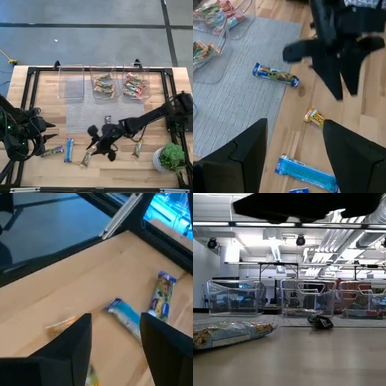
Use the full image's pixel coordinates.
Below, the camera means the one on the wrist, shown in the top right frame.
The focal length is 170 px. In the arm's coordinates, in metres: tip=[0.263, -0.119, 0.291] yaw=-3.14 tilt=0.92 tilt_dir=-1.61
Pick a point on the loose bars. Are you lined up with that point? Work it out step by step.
Loose bars: at (304, 172)
Going straight down, the gripper lands at: (280, 184)
Gap right in the picture ≈ 0.048 m
Gap up in the picture ≈ 0.021 m
Picture right, in the arm's axes = (cos(yaw), sin(yaw)) = (cos(-3.14), sin(-3.14)) = (-1.000, -0.002)
Picture up, in the arm's axes = (-sin(yaw), cos(yaw)) = (0.002, -1.000)
Move = gap right × picture right + gap up × picture up = 0.048 × (-1.000, -0.002) + 0.021 × (0.002, -1.000) = (-0.048, -0.021) m
Target = tip + move = (0.263, -0.119) + (-0.048, -0.021) = (0.215, -0.140) m
Distance to move = √((-0.048)² + (-0.021)²) = 0.052 m
Lined up (within 0.02 m)? 0.052 ≥ 0.02, so no
